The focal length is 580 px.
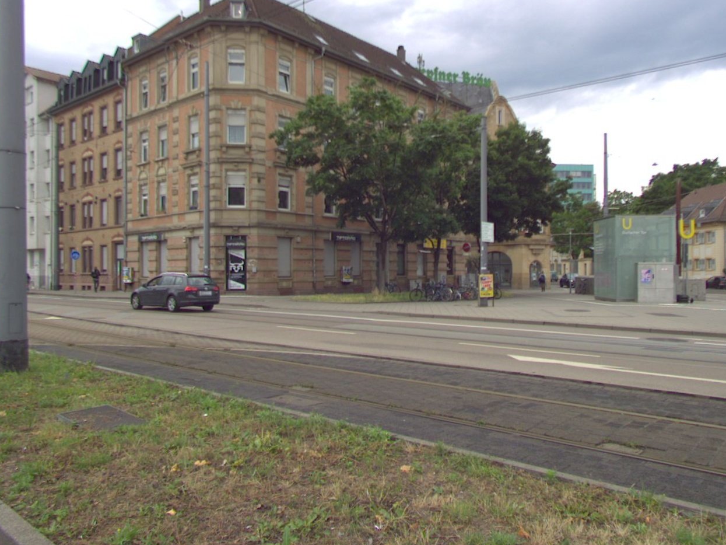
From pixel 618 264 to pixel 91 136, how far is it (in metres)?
37.5

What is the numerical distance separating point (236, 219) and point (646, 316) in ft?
73.4

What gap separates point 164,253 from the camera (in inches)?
1478

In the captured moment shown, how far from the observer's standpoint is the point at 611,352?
11.3 meters

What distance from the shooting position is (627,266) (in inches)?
1093

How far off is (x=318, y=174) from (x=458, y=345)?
2014cm

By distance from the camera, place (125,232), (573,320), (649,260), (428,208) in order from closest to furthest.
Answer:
(573,320), (649,260), (428,208), (125,232)

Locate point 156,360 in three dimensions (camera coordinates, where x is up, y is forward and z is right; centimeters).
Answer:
(-146, 998, -351)

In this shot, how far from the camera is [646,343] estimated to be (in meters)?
12.4

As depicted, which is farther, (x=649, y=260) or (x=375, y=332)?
(x=649, y=260)

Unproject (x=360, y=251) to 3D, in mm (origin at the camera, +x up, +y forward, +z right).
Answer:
(1422, 40821, -211)

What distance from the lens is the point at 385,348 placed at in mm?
11698

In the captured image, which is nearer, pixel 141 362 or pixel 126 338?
pixel 141 362

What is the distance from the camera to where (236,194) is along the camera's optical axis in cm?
3624

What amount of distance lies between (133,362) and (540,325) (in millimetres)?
12071

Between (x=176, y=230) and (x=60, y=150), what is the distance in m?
19.1

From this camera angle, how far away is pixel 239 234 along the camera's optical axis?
33421 millimetres

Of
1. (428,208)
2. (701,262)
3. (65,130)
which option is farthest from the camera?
(701,262)

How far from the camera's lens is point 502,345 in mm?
12427

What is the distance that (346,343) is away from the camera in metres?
12.5

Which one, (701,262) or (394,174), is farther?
(701,262)

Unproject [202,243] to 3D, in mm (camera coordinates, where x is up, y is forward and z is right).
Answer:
(1641, 34036, -9368)

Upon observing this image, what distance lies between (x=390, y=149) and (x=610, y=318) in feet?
48.7
